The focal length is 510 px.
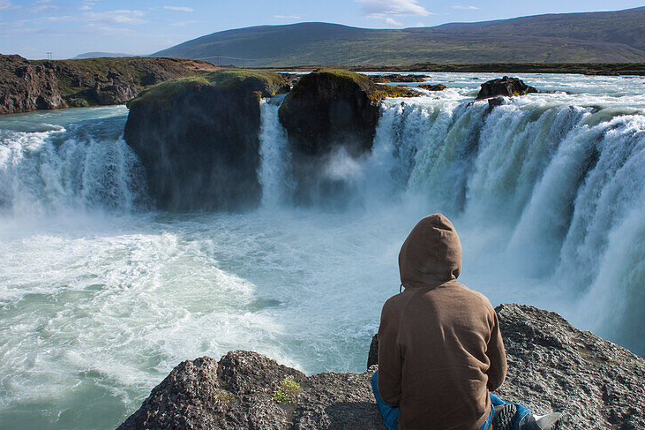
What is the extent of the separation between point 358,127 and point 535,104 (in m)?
8.07

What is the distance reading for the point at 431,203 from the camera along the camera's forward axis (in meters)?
19.2

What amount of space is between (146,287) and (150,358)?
3922mm

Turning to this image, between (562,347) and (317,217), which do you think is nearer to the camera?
(562,347)

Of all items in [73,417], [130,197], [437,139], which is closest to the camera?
[73,417]

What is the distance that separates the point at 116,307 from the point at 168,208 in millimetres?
12046

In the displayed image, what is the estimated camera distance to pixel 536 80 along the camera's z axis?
35494 millimetres

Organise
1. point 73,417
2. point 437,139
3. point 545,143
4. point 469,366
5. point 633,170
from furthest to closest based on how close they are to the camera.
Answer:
point 437,139
point 545,143
point 633,170
point 73,417
point 469,366

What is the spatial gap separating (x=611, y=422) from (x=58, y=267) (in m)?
16.0

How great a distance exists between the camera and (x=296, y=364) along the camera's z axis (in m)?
10.0

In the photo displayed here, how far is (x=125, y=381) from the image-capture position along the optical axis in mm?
9581

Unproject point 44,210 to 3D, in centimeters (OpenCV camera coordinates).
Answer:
(-1132, -14, 2231)

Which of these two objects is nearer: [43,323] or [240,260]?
[43,323]

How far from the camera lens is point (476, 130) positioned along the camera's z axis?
1794 cm

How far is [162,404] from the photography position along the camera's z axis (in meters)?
4.27

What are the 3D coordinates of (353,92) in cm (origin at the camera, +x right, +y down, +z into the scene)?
(138, -523, 2209)

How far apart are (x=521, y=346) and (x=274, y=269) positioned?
37.0ft

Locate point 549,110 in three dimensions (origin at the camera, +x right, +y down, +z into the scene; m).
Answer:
(6.90, -3.17, 15.05)

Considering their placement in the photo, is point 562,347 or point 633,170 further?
point 633,170

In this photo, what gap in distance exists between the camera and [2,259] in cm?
1727

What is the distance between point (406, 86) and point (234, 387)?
29737mm

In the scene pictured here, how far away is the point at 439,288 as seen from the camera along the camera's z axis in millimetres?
3147

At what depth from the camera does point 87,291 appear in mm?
13923
